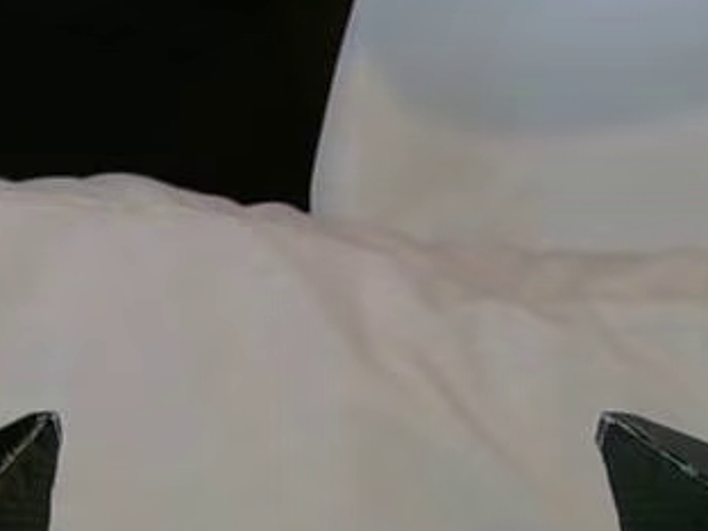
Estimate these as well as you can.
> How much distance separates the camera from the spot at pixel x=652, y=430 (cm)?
11.0 cm
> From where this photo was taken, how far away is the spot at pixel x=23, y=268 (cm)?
24.4 cm
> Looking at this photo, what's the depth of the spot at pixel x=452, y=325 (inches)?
9.0 in
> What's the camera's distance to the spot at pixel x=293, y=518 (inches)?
8.2 in
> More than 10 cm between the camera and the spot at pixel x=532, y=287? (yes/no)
yes
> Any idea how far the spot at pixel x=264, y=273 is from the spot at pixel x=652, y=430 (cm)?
14.3 cm
